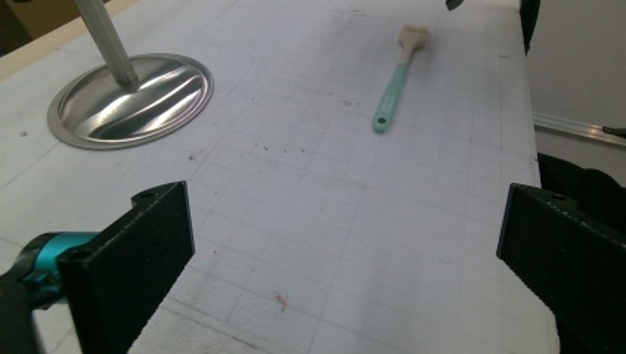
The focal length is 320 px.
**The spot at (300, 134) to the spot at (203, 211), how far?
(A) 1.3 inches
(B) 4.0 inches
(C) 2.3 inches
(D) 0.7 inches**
(B) 4.0 inches

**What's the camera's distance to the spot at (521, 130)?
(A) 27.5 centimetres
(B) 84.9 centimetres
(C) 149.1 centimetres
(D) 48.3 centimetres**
(A) 27.5 centimetres

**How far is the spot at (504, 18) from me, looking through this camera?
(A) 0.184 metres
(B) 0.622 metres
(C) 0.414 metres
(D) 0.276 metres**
(C) 0.414 metres

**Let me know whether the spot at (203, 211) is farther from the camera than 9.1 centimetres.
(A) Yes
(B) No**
(A) Yes

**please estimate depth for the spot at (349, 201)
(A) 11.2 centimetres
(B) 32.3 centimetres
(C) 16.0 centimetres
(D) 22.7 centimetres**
(D) 22.7 centimetres

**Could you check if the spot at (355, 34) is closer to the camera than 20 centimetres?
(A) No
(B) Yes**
(A) No

